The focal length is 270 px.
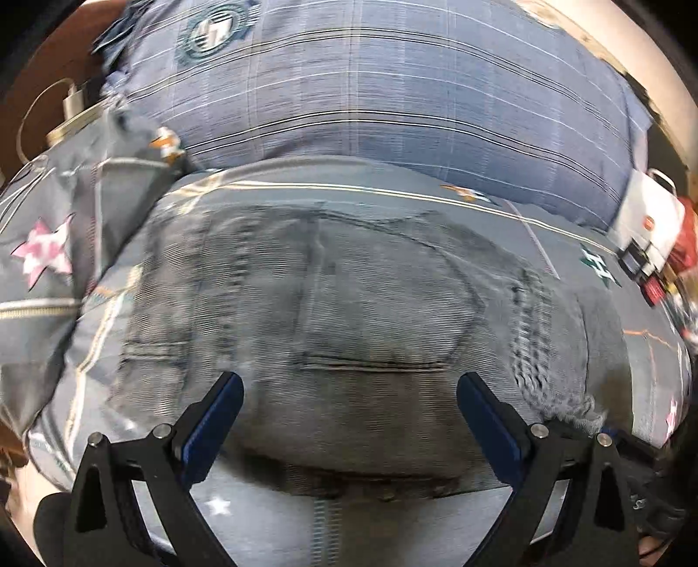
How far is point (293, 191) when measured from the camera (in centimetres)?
31.8

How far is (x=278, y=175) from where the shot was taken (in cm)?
34.7

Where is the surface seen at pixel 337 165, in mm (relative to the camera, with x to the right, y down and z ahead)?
(-16, -202, 374)

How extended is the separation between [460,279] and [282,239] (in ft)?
0.436

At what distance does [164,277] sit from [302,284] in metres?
0.111

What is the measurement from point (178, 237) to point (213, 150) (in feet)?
0.987

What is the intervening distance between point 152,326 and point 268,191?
232 mm

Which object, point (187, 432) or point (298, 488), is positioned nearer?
point (187, 432)

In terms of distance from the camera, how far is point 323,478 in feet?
0.418

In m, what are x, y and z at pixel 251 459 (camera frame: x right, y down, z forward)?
(-0.054, 0.090, 0.123)

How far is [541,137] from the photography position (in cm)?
33.4

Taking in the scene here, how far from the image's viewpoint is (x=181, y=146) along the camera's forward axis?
348 millimetres

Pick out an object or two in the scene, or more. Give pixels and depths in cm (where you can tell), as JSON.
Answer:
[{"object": "white bag", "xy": [650, 217]}, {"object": "blue plaid pillow", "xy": [392, 87], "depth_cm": 31.5}, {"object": "grey bed sheet", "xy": [52, 209]}]

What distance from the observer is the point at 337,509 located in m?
0.125

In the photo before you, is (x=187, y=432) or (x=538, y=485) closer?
(x=538, y=485)

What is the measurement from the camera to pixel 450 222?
246 mm

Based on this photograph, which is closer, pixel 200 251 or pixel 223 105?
pixel 200 251

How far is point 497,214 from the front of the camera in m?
0.337
